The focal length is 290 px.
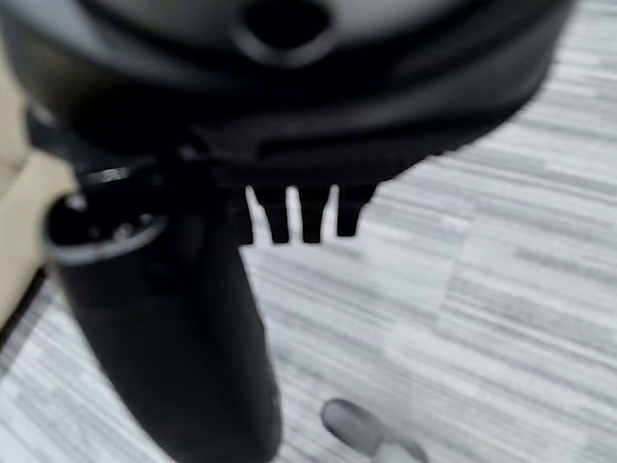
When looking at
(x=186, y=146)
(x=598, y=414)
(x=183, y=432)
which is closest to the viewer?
(x=186, y=146)

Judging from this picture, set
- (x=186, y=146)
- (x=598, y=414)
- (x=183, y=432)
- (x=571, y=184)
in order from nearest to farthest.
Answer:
(x=186, y=146)
(x=183, y=432)
(x=598, y=414)
(x=571, y=184)

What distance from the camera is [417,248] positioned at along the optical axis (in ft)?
2.04

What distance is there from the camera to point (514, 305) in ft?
1.80

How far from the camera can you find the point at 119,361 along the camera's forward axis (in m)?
0.07

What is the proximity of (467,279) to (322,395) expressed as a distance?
0.37 m

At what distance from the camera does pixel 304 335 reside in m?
0.61

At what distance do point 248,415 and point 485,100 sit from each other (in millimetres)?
94

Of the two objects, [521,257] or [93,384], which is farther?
[93,384]

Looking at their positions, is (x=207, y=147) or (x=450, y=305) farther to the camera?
(x=450, y=305)

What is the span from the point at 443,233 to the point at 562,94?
1.455 feet

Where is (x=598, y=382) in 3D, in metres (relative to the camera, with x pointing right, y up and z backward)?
(0.493, -0.235, -0.485)

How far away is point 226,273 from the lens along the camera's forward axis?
7.0cm

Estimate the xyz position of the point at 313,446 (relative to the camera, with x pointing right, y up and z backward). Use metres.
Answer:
(0.011, -0.376, -0.541)

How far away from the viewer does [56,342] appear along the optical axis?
79.9 cm

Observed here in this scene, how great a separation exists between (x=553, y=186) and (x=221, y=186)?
76.5cm

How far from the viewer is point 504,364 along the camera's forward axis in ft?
1.71

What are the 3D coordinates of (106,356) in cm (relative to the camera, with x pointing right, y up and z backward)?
(-4.5, -2.5, -6.5)

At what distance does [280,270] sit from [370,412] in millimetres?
336

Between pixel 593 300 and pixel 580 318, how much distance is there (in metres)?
0.04

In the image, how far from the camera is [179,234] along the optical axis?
0.06 m

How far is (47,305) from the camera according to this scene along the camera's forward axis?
2.672 ft

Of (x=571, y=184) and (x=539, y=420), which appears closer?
(x=539, y=420)
